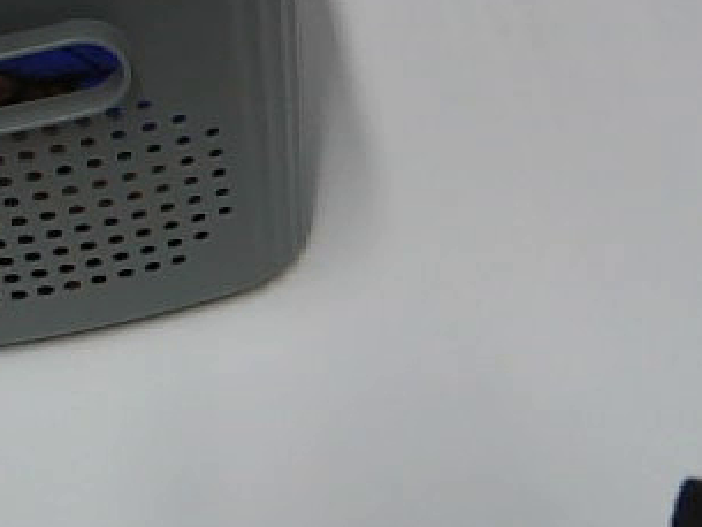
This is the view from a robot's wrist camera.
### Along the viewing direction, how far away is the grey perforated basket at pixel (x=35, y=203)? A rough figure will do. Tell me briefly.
Looks like 15 in.

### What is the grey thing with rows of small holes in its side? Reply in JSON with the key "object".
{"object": "basket"}

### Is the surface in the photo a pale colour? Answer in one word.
Yes

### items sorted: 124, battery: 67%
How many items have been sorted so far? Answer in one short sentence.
So far, 124 items have been sorted.

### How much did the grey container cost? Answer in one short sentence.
I can't tell its price from the photo.

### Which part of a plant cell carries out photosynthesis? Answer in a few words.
The chloroplast

